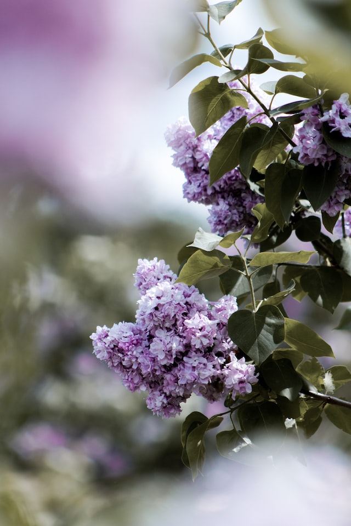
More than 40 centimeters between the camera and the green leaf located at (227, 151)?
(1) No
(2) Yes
(2) Yes

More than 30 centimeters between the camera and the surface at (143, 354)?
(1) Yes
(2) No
(1) Yes

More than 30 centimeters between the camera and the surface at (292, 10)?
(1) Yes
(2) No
(1) Yes

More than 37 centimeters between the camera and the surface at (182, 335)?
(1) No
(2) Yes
(2) Yes

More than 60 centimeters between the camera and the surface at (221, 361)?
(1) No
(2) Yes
(2) Yes

